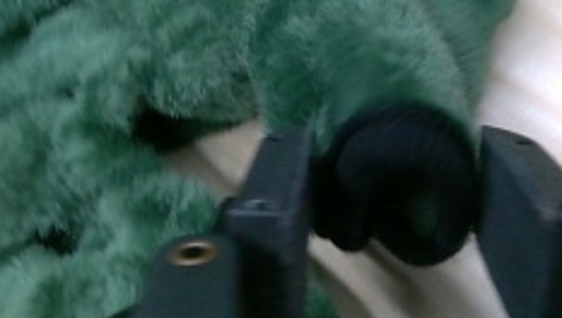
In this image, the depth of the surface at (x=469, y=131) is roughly 9.2 cm.
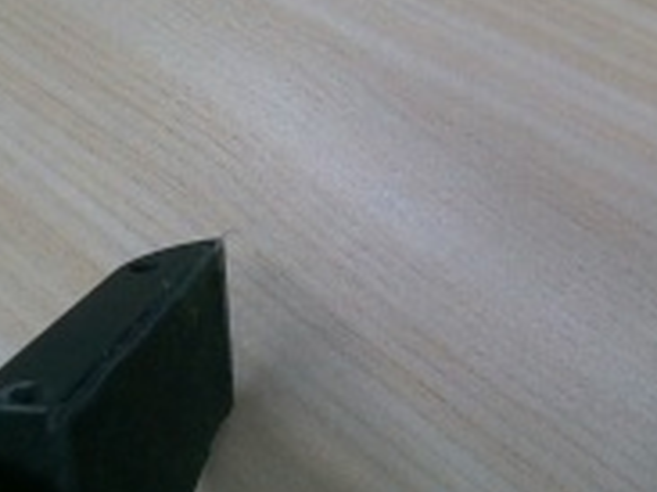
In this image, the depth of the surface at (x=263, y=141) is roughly 12.8 cm.
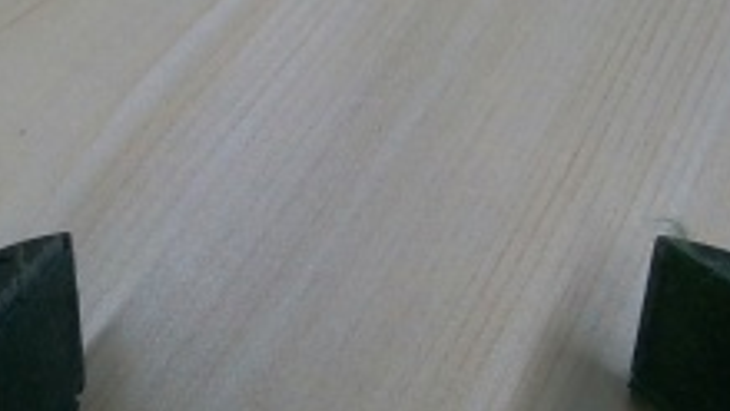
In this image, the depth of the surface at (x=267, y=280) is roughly 11.0 cm.
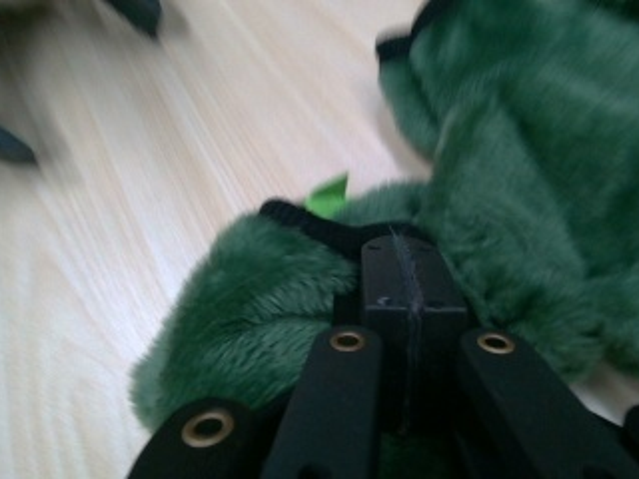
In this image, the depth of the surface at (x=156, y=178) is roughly 17.6 cm.
